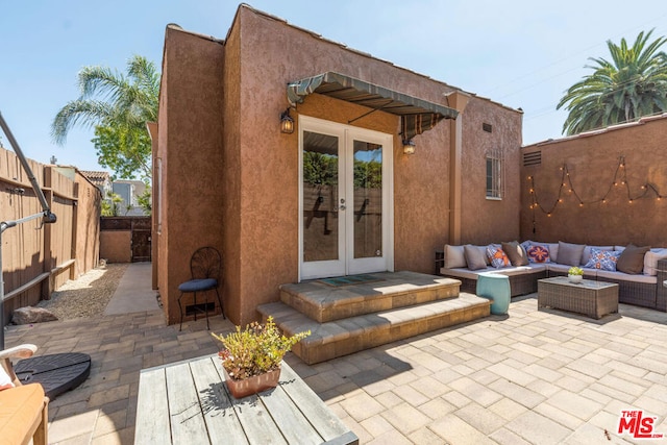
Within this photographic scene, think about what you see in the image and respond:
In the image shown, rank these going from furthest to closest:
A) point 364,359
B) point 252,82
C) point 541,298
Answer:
point 541,298 > point 252,82 > point 364,359

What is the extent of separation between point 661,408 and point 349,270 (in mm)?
3583

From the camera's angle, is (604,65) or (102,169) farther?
(102,169)

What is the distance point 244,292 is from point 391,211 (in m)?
2.92

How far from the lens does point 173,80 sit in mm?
4410

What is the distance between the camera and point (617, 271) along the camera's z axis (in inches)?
216

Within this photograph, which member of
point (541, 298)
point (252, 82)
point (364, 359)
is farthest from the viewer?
point (541, 298)

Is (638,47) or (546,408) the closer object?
(546,408)

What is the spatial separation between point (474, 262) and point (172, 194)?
556cm

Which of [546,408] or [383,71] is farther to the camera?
[383,71]

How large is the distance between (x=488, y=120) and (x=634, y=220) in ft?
12.1

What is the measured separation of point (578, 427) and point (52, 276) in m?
8.86

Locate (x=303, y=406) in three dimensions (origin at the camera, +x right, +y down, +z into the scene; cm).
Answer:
(-17, 104, 165)

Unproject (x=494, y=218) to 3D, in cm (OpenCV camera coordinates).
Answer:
(399, -10, 723)

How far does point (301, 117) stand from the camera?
4473 millimetres

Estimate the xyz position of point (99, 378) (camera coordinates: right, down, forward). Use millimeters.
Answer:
(-2251, 1504, 2807)

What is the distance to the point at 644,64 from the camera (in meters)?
12.1

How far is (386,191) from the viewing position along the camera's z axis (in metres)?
5.37

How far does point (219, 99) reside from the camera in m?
4.78

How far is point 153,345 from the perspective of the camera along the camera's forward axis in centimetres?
360

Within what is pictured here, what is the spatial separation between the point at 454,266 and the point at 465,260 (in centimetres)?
28

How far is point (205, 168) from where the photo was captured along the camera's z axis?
15.5ft

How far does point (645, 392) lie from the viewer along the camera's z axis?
8.25ft
